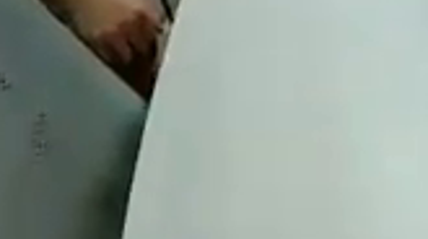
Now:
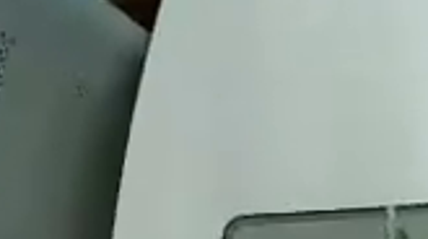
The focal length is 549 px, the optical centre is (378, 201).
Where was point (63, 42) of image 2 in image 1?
[69, 103]
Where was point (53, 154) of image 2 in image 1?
[56, 208]
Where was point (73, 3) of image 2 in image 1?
[72, 63]
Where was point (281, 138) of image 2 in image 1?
[273, 207]
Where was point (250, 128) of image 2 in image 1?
[244, 197]
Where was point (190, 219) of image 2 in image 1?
out of view
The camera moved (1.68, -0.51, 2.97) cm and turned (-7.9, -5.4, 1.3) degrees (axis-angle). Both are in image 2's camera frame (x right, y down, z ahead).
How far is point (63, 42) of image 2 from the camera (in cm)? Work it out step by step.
Match in image 1: (69, 103)
Lens distortion: too large to triangulate
Depth: about 25.1 cm
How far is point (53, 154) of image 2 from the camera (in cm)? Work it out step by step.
Match in image 1: (56, 208)
Lens distortion: too large to triangulate
Depth: about 24.5 cm
